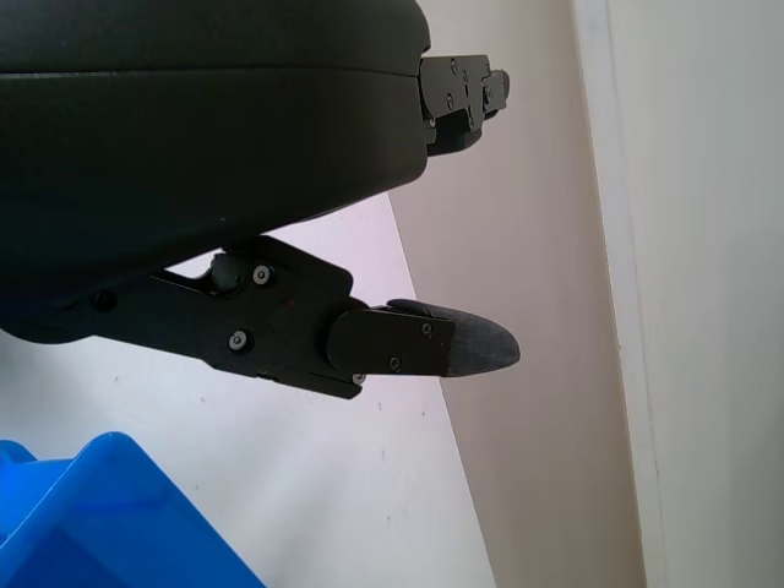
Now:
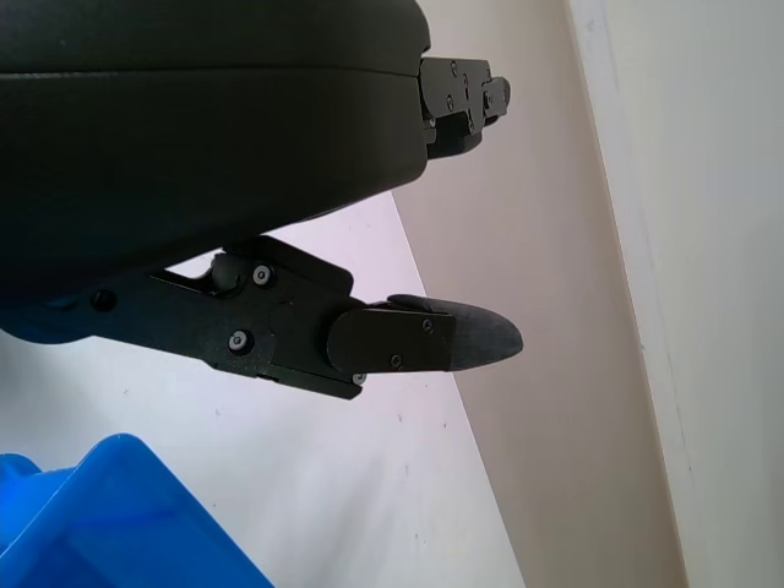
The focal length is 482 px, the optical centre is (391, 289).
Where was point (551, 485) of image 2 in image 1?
[524, 472]
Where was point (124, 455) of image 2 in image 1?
[115, 453]
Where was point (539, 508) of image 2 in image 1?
[511, 493]
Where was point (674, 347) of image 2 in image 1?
[650, 349]
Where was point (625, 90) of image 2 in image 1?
[621, 97]
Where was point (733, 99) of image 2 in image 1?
[724, 114]
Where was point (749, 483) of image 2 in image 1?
[709, 480]
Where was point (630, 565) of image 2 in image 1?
[593, 549]
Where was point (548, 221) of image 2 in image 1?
[537, 220]
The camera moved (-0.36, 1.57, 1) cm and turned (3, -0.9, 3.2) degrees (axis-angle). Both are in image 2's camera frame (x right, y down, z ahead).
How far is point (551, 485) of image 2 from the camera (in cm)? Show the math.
In image 1: (524, 472)
Lens distortion: small
Corrected for the turn = (524, 472) rotated by (-3, 0.9, -3.2) degrees = (546, 494)
Disparity in y = 494 − 485 = 9 px, too small to triangulate
Depth by eye ≈ 61.0 cm
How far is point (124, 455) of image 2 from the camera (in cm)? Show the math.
In image 1: (115, 453)
Lens distortion: small
Corrected for the turn = (115, 453) rotated by (-3, 0.9, -3.2) degrees = (130, 495)
Disparity in y = 495 − 455 = 40 px
Pixels from centre = 495 − 289 = 206 px
Depth = (focal length × move down − pixels from centre × move ahead) ÷ disparity = (482 × 1.57 − 206 × 1) ÷ 40 = (756.74 − 206) ÷ 40 = 550.74 ÷ 40 = 13.8 cm
